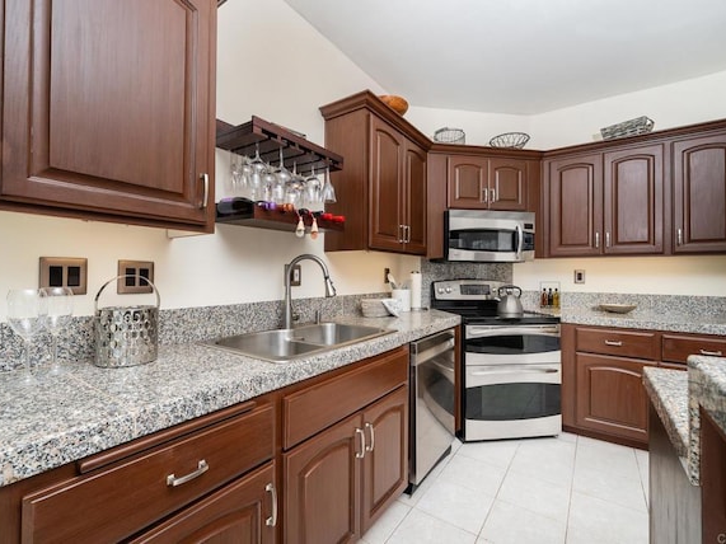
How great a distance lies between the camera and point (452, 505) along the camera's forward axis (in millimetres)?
1804

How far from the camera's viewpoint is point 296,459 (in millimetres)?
1105

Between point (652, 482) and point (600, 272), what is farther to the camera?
point (600, 272)

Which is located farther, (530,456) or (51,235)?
(530,456)

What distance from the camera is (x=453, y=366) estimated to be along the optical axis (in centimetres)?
226

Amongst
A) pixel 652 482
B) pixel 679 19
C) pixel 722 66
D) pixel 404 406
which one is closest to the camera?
pixel 652 482

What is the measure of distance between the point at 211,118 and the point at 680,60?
10.1ft

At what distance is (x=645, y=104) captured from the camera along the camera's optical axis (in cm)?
288

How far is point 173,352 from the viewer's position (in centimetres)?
122

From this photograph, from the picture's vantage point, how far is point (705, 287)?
8.66 feet

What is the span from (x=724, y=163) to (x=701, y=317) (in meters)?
1.03

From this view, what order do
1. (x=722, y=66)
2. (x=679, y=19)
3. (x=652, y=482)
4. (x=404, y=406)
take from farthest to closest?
1. (x=722, y=66)
2. (x=679, y=19)
3. (x=404, y=406)
4. (x=652, y=482)

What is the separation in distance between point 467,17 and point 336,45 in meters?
0.79

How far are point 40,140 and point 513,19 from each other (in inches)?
92.2

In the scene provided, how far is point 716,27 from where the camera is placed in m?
2.16

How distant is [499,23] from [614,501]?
2663mm

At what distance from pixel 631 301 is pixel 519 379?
119 centimetres

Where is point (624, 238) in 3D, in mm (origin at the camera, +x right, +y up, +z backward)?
(1881, 242, -2645)

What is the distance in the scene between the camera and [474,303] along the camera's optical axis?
10.1 feet

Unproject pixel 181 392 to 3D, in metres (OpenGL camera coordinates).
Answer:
(-0.43, -0.28, -0.83)

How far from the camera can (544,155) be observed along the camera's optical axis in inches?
115

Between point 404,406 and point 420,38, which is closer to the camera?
point 404,406

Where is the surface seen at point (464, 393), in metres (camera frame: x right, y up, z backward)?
(0.68, -0.82, -2.45)
